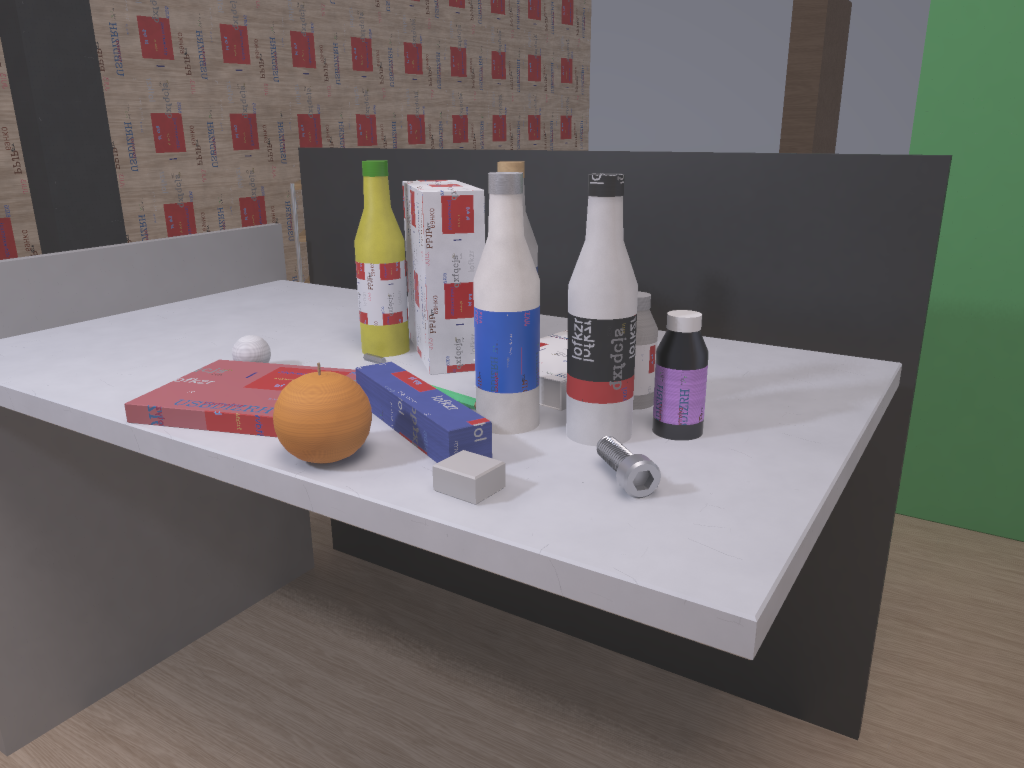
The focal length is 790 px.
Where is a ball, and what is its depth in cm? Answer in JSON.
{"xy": [251, 349], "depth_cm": 89.5}
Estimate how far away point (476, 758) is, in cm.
116.3
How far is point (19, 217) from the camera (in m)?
2.924
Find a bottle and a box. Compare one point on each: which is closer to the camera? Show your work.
Bottle: at (507, 315), depth: about 69.3 cm
Box: at (221, 397), depth: about 77.2 cm
Depths: 69.3 < 77.2
Answer: bottle
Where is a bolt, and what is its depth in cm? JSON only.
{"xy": [629, 468], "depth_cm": 59.2}
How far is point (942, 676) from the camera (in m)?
1.326
